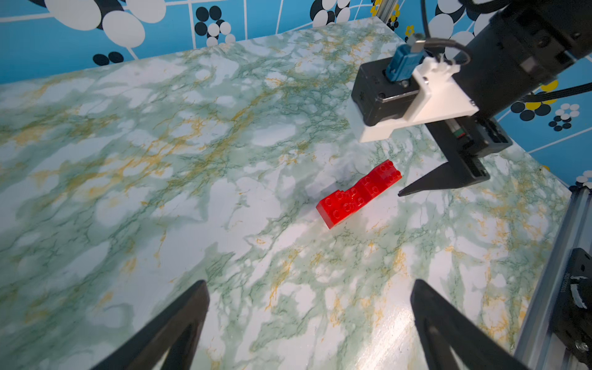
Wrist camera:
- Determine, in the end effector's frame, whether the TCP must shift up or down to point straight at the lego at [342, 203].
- down
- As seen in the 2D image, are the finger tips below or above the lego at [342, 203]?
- below
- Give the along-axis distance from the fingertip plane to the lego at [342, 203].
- about 0.150 m
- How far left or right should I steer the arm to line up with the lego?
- right by 0.046 m
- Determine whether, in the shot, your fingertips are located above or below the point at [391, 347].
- above
